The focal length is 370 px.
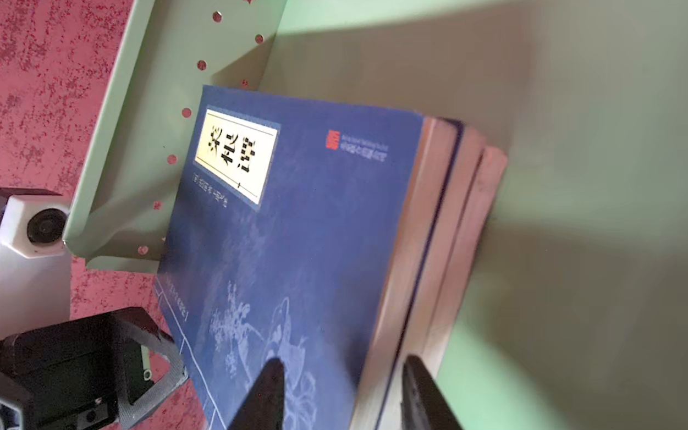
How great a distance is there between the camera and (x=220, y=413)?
15.1 centimetres

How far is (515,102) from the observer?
11.4 centimetres

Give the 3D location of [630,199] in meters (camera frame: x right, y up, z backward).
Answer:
(0.069, 0.004, -0.091)

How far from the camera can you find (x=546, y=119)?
0.106 m

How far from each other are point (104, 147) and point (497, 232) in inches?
8.18

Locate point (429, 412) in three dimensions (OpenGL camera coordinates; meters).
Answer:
(0.017, -0.036, -0.079)

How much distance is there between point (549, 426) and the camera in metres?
0.102

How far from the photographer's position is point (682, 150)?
0.275 ft

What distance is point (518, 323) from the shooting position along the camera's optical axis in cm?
11.0

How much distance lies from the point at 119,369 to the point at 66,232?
89mm

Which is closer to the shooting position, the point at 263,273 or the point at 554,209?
the point at 554,209

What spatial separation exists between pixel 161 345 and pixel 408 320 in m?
0.175

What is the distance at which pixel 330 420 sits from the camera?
10.2 cm

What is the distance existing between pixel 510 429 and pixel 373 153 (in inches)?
3.15

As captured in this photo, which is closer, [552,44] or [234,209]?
[552,44]

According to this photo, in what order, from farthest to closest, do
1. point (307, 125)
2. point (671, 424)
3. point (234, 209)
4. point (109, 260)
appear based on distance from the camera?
1. point (109, 260)
2. point (234, 209)
3. point (307, 125)
4. point (671, 424)

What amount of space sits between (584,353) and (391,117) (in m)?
0.073

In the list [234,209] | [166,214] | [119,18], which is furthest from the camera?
[119,18]

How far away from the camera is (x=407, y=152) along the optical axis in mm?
90

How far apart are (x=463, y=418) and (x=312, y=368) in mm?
48

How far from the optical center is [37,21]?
1.417 ft

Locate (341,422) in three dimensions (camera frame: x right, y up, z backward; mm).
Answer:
(-1, -47, -99)

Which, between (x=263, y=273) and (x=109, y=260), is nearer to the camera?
(x=263, y=273)
